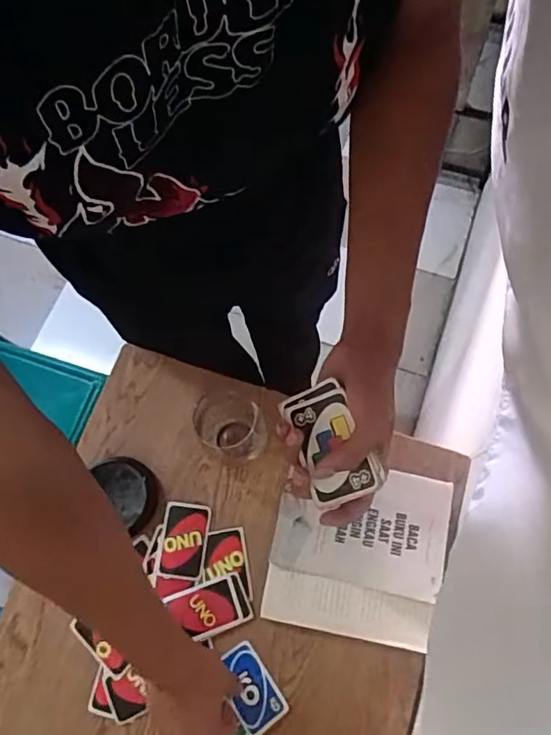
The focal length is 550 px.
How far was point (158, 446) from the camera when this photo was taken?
0.701 metres

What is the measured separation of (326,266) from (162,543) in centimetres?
39.5

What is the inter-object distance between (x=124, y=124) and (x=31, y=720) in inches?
25.06

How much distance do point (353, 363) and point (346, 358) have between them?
1.0 cm

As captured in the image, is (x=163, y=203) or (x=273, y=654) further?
(x=273, y=654)

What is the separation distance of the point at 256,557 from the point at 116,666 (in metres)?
0.191

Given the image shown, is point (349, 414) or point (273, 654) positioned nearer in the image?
point (349, 414)

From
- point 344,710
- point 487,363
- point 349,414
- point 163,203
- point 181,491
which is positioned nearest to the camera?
point 163,203

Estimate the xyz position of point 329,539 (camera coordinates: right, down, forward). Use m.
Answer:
(0.062, 0.199, 0.643)

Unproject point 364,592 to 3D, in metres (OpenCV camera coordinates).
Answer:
(0.101, 0.254, 0.626)

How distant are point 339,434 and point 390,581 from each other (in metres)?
0.272

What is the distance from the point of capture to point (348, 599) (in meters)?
0.625

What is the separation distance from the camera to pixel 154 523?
0.662 metres

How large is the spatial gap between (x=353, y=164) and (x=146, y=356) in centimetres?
40.3

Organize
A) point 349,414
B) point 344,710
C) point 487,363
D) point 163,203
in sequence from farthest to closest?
point 487,363 → point 344,710 → point 349,414 → point 163,203

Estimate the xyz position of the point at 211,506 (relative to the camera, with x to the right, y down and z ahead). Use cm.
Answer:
(-7.8, 17.0, 67.8)

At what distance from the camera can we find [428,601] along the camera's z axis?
0.616 metres

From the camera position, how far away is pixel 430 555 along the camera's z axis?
2.080 ft

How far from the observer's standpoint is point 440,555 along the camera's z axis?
0.634 metres

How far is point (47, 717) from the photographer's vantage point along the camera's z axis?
2.008 feet

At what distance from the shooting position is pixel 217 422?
70.5 centimetres

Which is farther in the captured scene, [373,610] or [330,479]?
[373,610]

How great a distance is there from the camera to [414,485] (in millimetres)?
666
